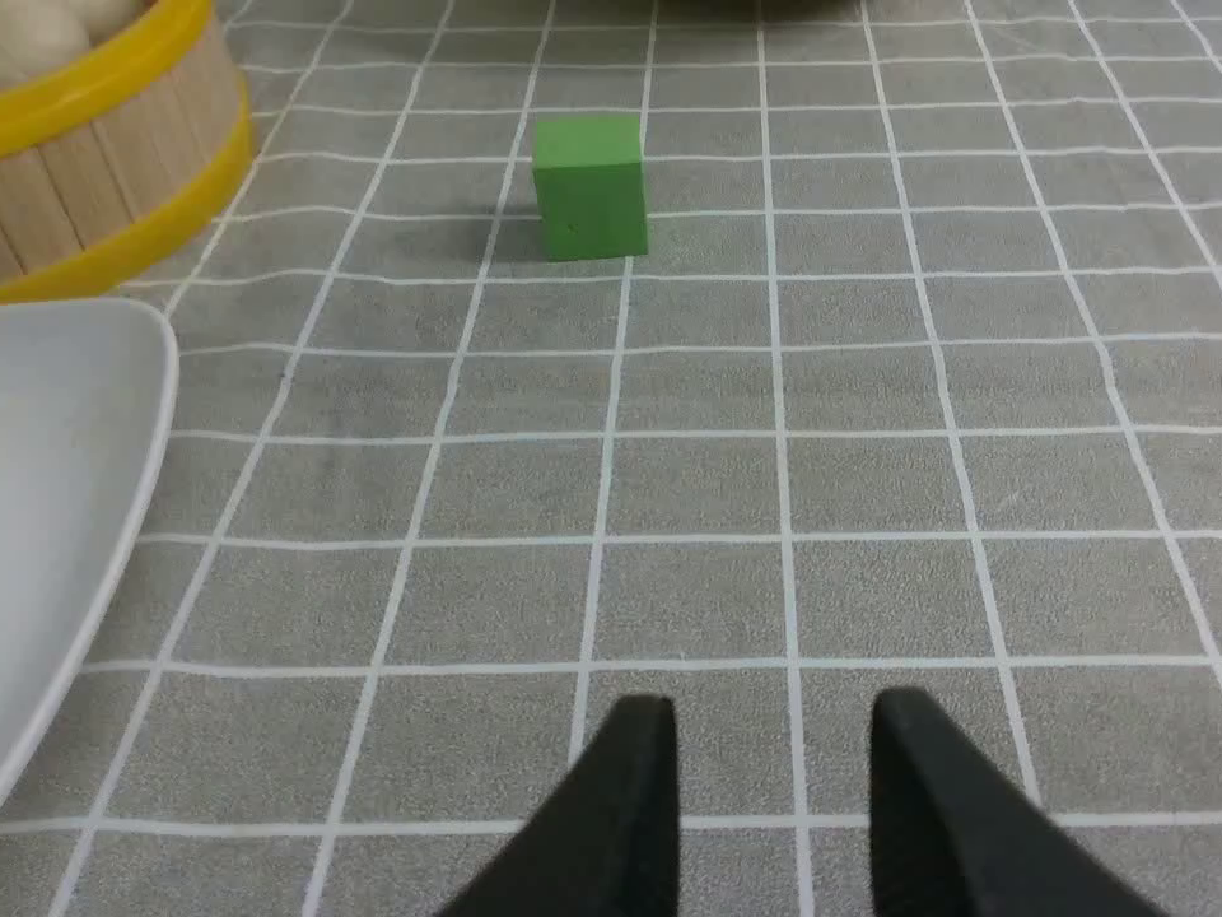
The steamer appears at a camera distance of 14 in.
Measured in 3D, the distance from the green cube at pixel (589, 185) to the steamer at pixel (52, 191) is 6 in.
